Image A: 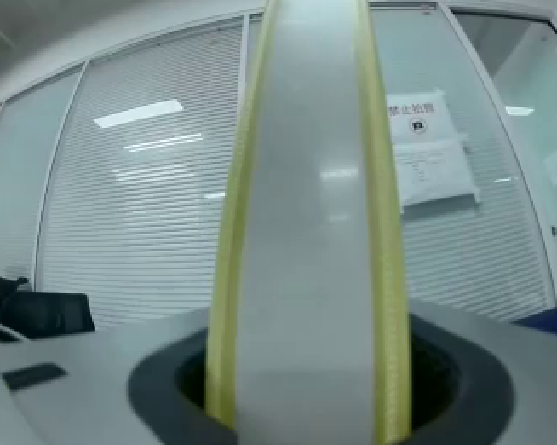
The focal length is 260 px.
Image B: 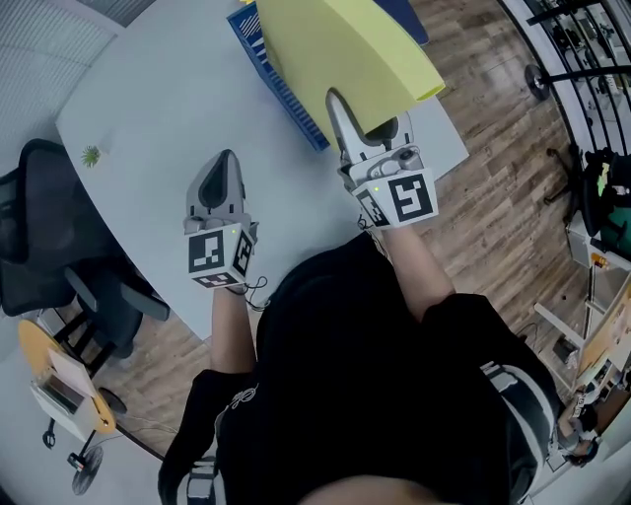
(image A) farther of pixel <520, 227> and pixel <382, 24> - Pixel <382, 24>
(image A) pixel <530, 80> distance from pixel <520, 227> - 87.1 centimetres
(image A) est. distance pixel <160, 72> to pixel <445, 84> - 137.6 centimetres
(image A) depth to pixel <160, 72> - 113.8 centimetres
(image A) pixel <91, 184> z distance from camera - 107.1 centimetres
